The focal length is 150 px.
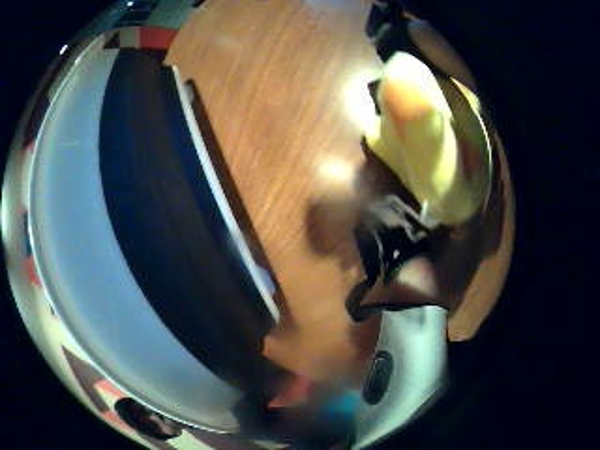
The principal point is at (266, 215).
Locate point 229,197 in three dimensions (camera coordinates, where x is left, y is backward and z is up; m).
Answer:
(0.030, -0.118, 0.015)

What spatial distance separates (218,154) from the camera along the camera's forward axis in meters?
0.111

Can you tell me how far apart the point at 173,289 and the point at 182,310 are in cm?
1.1

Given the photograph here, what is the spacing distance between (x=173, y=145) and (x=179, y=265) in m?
0.077

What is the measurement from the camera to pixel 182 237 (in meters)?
0.069

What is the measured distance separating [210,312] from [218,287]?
0.049ft

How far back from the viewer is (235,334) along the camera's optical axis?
70 mm

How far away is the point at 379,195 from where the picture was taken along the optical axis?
6.9cm

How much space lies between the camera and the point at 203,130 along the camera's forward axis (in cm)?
11.1

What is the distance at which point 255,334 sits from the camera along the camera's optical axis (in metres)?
0.084

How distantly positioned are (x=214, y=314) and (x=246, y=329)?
0.029m

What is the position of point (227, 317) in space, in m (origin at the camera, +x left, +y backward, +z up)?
(0.022, -0.072, -0.060)

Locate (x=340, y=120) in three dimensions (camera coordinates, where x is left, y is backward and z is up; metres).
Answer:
(-0.042, -0.067, 0.054)

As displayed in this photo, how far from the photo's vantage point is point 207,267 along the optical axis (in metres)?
0.075

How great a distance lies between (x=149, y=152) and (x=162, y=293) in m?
0.073

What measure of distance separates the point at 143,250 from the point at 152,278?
1.2 cm

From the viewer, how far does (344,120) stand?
0.066 m

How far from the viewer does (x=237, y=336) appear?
7.1cm
